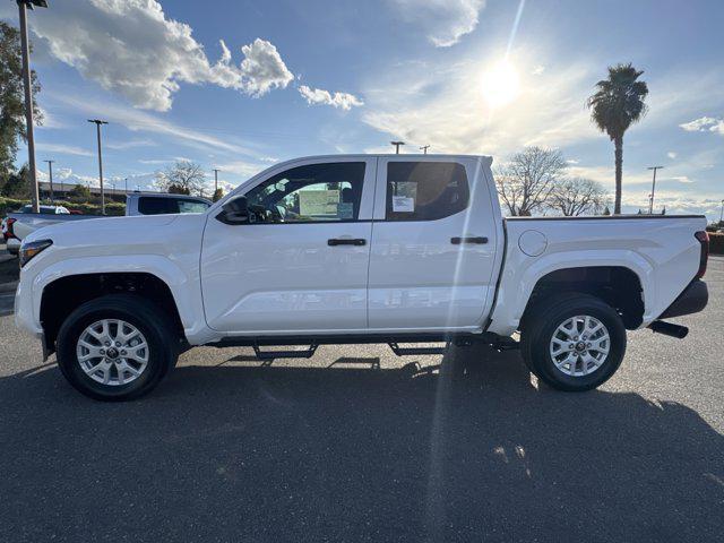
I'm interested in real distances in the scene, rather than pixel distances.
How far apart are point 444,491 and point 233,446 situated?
1.42 m

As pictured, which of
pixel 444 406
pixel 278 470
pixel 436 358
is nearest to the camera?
pixel 278 470

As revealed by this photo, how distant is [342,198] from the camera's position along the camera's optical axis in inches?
140

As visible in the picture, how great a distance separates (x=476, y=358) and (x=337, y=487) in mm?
2562

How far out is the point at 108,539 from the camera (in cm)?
204

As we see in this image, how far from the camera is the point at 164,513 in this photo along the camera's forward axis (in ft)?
7.27

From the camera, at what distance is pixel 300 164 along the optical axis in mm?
3596

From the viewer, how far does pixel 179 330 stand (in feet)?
12.0

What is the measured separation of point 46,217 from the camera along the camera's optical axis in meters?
7.97

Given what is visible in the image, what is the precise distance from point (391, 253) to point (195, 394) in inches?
83.3

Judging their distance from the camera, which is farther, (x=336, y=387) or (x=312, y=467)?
(x=336, y=387)

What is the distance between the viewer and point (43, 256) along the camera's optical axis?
10.9ft

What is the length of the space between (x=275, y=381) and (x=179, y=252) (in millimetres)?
1468

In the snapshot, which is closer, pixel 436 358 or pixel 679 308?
pixel 679 308

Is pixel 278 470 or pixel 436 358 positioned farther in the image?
pixel 436 358

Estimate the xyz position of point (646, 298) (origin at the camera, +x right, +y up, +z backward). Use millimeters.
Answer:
(2493, -233, -3656)

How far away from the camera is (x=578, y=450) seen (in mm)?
2816

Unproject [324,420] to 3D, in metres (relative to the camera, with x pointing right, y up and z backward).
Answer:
(-0.29, -1.13, -3.18)

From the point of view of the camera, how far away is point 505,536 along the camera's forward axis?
207 cm

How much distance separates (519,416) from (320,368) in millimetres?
1934

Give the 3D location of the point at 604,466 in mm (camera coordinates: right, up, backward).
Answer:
(1542, -1240, -2652)

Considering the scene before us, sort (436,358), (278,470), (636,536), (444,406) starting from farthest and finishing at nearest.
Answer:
1. (436,358)
2. (444,406)
3. (278,470)
4. (636,536)

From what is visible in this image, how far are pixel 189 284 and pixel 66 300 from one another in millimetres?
1228
